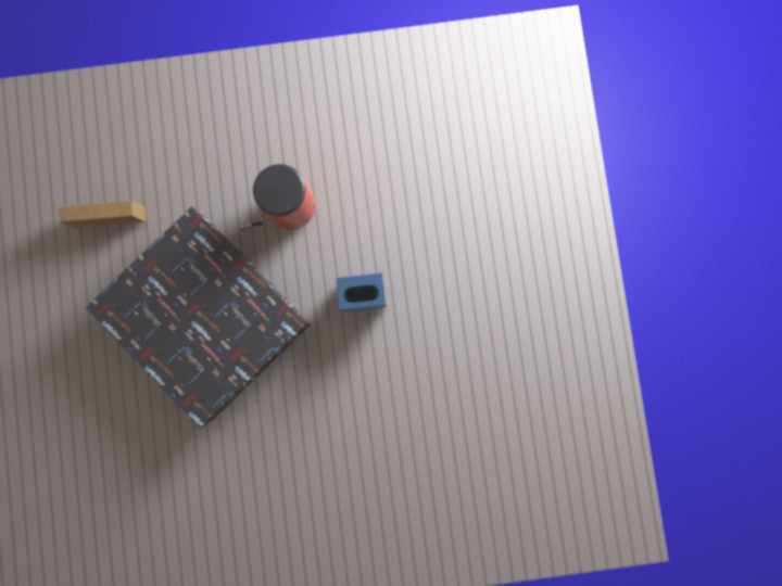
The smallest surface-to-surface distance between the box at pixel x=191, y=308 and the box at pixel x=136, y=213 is 2 inches.
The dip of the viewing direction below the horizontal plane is 85°.
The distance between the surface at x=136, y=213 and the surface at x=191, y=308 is 7 inches.
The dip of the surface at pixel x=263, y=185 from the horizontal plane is 0°.
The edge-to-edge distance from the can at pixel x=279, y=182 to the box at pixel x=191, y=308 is 3 inches.
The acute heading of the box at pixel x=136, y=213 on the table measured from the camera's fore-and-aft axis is 85°.
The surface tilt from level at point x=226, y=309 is 0°.
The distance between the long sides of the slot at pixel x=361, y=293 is 1 inch.
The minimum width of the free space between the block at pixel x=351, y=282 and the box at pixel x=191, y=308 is 2 inches.
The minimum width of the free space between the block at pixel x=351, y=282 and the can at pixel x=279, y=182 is 4 inches.
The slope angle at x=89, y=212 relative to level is 0°.
